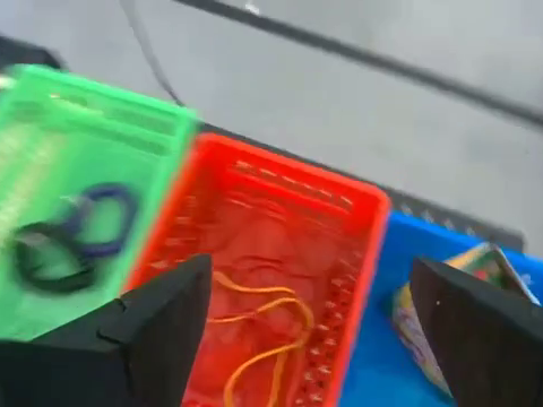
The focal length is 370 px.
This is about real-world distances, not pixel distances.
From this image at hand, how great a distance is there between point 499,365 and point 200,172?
0.17 m

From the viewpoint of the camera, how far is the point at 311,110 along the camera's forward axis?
1.41m

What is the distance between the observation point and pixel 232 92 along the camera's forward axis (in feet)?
4.67

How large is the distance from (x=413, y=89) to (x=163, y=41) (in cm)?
103.1

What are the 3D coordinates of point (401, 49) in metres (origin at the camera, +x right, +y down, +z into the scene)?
(0.549, -0.653, 1.526)

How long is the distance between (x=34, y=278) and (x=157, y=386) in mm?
197

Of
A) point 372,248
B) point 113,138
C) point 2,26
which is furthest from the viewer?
point 2,26

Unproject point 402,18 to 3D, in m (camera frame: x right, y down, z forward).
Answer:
(0.576, -0.814, 1.584)

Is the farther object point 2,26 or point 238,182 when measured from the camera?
point 2,26

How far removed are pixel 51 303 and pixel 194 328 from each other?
0.18m

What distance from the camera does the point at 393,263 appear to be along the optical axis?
23.9 centimetres

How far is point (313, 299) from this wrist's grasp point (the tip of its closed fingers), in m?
0.13

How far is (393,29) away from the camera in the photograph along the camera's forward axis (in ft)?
5.12

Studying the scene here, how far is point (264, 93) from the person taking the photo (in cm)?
142.6

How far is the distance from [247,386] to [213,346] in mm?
30

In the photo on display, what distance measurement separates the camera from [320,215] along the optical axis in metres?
0.23

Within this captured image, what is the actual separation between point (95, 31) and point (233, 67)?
58.6 centimetres

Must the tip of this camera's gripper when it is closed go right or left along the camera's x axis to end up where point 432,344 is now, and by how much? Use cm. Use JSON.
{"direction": "right", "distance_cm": 2.8}

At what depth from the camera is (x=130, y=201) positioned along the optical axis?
0.804 ft

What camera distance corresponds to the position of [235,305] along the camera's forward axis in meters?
0.23

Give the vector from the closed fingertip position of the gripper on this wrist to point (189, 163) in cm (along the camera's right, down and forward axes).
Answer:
(-5.9, -4.1, 9.4)

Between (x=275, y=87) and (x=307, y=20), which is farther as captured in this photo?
(x=307, y=20)

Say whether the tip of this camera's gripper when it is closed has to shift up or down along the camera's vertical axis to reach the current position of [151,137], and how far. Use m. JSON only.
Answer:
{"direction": "up", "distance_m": 0.062}

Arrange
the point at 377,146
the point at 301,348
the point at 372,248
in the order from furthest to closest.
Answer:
the point at 377,146, the point at 301,348, the point at 372,248

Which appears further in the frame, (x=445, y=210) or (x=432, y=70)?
(x=432, y=70)

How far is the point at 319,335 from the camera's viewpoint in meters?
0.22

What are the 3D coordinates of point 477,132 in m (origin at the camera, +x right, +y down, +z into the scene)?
(0.809, -0.277, 1.399)
